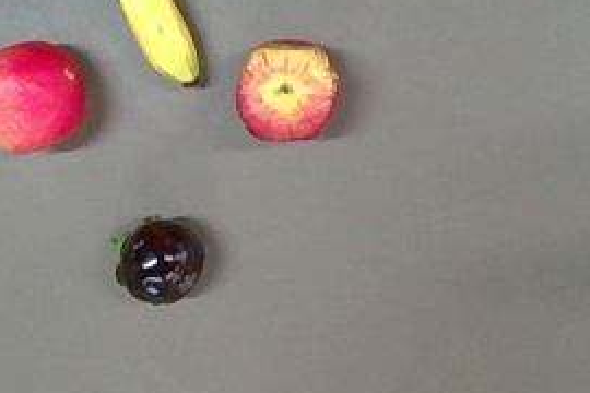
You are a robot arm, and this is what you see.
Q1. Is the dark round fruit at (x=164, y=254) less or more of a hazard to an arm working on the left side of the view than to one on the right?
A1. more

Q2. Starting at the middle of the photo, does the path to the dark round fruit at (x=164, y=254) head away from or towards the right border?
A2. away from

